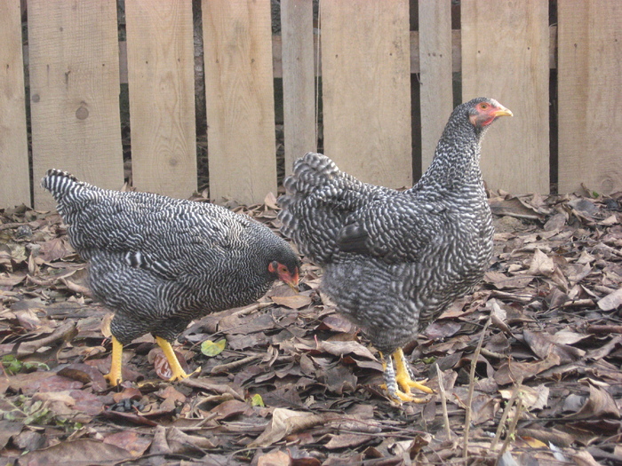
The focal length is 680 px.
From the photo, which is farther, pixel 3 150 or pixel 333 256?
pixel 3 150

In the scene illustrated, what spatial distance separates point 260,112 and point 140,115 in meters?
1.02

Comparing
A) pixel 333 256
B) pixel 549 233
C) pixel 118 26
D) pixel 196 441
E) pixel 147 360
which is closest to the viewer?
pixel 196 441

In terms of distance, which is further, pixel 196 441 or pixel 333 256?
pixel 333 256

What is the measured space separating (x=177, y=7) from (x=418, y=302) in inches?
143

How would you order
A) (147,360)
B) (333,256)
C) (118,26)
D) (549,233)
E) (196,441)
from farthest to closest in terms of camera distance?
(118,26), (549,233), (147,360), (333,256), (196,441)

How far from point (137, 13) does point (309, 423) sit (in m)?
4.07

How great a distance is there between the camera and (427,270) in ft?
11.2

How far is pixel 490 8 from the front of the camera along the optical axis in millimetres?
5762

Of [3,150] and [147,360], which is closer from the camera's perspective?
[147,360]

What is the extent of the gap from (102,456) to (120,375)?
3.92 ft

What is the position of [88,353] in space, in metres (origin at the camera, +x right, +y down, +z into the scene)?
(-1.37, 0.75, 4.23)

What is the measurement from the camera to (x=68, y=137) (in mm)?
5852

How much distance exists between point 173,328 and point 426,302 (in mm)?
1586

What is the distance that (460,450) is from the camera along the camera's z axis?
105 inches

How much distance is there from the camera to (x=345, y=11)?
5.78m

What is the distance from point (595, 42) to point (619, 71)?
0.32 m

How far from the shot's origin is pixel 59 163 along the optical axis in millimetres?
5895

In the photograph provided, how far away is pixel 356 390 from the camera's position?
12.1 feet

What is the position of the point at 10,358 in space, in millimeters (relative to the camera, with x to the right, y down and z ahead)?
(-1747, 728, 3977)

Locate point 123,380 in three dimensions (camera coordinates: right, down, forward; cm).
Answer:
(-110, 87, 402)

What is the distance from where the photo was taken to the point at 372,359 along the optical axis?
396 cm

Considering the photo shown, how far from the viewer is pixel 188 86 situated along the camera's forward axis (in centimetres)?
584
